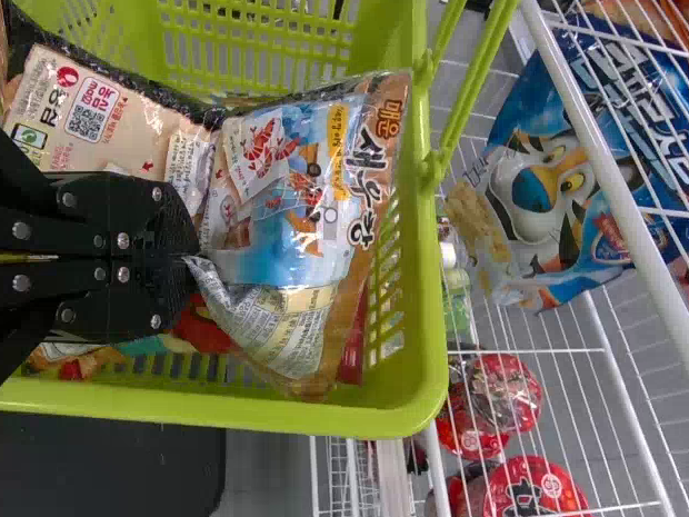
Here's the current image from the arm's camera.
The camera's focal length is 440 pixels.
From where the picture was taken, the spot at pixel (659, 198) is about 0.366 m away.
From the spot at pixel (471, 200) to the spot at pixel (25, 282) it is 0.481 m.
Along the camera's viewing axis, the spot at pixel (471, 200) is 0.523 m out.
In this image, the depth of the spot at pixel (535, 98) is roughly 0.457 m.
Measured point to point, the spot at pixel (659, 198) and the spot at pixel (517, 97) are 0.194 m apart.
Of the spot at pixel (549, 51) and the spot at pixel (643, 20), the one sitting further away is the spot at pixel (643, 20).
The additional distance from the camera to the spot at pixel (517, 97), beyond the spot at pixel (25, 282), is 0.382 m.
